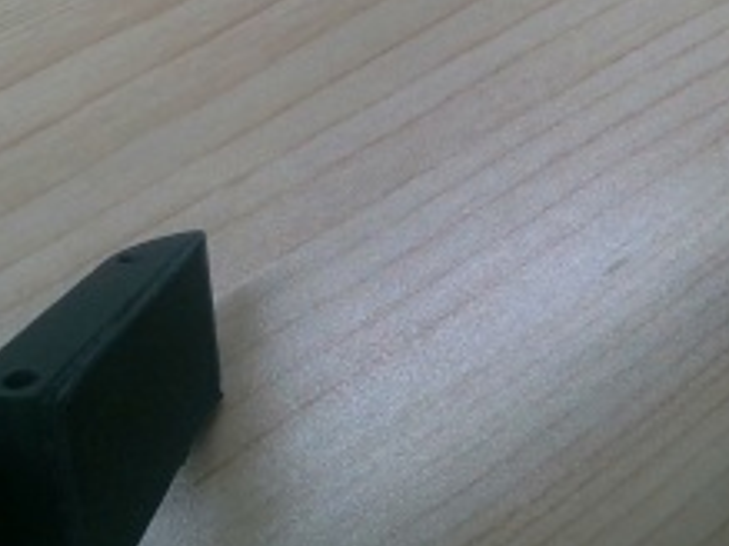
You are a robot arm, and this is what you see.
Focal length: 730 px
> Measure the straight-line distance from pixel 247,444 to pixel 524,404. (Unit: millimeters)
40 mm
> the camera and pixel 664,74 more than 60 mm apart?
yes
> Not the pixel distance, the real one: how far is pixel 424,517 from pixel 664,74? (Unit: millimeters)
82 mm
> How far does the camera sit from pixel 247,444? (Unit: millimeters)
106 mm
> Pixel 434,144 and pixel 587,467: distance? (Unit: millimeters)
55 mm
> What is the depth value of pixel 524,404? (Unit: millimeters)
104 mm
